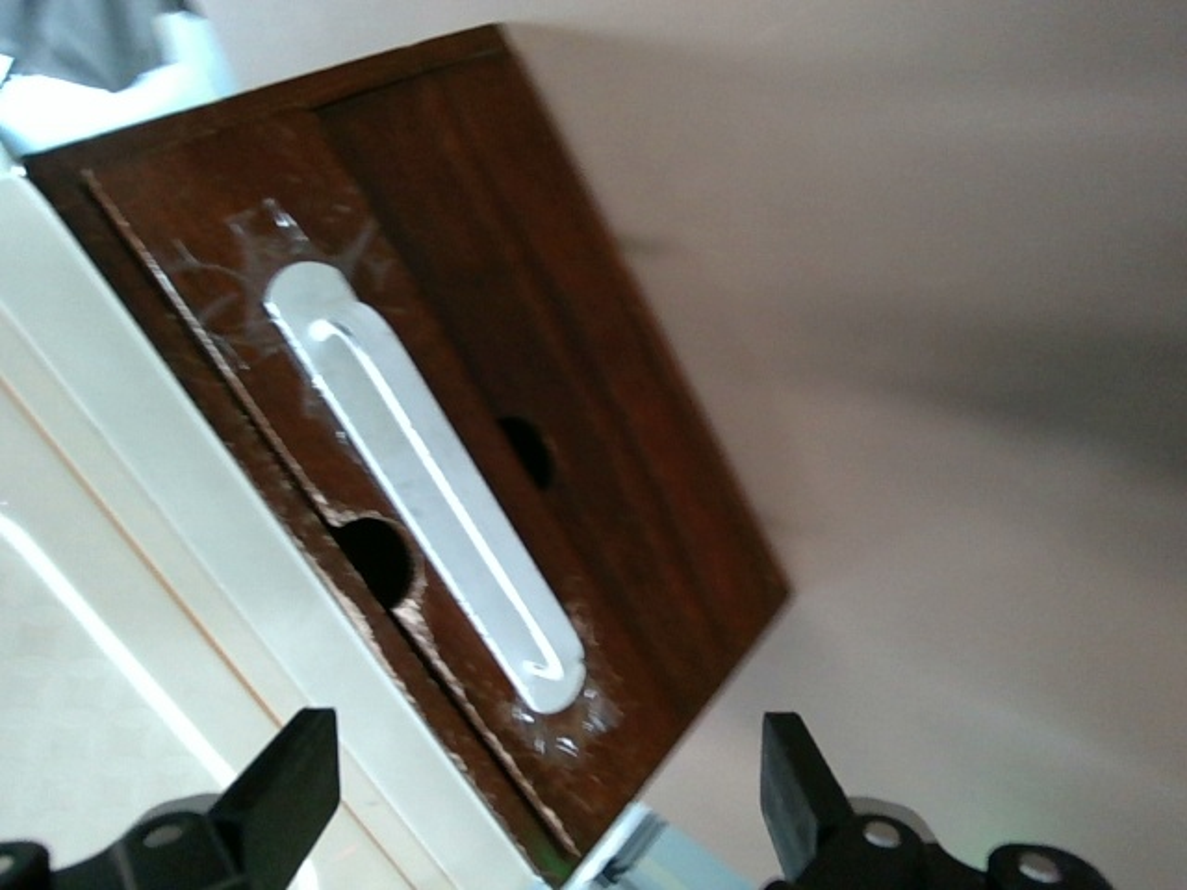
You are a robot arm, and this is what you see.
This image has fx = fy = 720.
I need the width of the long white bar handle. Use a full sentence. The long white bar handle is roughly 3.4 centimeters across.
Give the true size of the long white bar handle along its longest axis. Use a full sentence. In the real world, the longest dimension of the long white bar handle is about 21.4 centimeters.
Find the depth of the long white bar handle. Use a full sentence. Relative to the camera, the long white bar handle sits at a depth of 27.7 centimeters.
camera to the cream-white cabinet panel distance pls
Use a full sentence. Seen from the camera, the cream-white cabinet panel lies at a depth of 26.5 centimeters.
